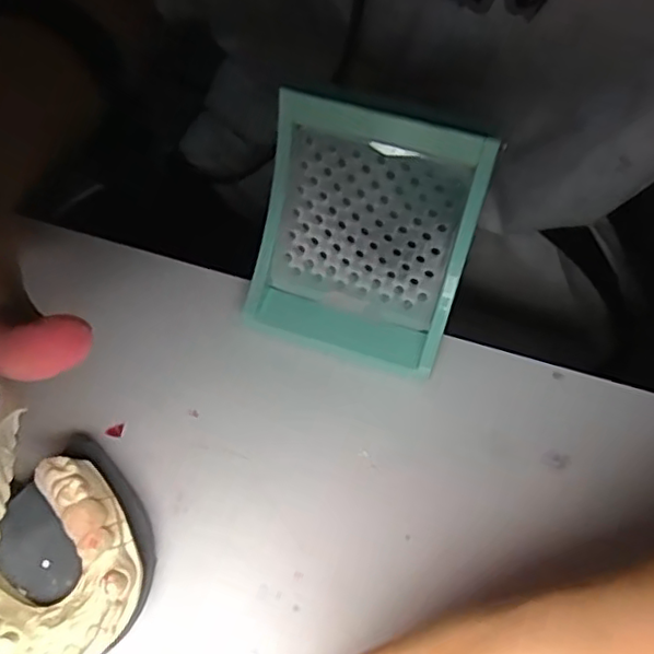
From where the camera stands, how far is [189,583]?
22.9cm

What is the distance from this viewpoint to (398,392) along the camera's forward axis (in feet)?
0.82

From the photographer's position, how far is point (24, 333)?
6.55 inches

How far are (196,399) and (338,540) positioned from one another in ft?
0.25

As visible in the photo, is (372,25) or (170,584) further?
(372,25)

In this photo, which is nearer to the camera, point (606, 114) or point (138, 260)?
point (138, 260)

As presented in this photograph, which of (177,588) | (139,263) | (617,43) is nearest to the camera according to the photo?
(177,588)

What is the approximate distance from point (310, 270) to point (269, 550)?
0.10 metres

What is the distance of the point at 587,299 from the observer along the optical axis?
0.45 metres

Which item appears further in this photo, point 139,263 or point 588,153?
point 588,153

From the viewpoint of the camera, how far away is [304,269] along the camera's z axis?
0.26 meters

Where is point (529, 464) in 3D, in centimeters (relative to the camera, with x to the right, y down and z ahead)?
(7.4, 5.0, 24.1)

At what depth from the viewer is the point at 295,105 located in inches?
8.98

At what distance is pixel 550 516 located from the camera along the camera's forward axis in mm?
230

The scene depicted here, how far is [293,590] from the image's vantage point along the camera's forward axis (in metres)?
0.23

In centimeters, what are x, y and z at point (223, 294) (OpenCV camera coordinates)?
(-4.2, -1.3, 27.1)

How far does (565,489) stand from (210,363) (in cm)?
14.0

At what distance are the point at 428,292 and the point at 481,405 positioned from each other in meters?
0.05

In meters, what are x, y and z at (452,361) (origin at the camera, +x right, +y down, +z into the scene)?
(0.049, 0.013, 0.257)

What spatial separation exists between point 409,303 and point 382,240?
0.086 ft

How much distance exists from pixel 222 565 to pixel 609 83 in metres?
0.29

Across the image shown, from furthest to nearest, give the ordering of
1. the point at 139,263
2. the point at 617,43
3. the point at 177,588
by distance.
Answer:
1. the point at 617,43
2. the point at 139,263
3. the point at 177,588

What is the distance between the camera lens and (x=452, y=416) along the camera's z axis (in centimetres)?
25.0
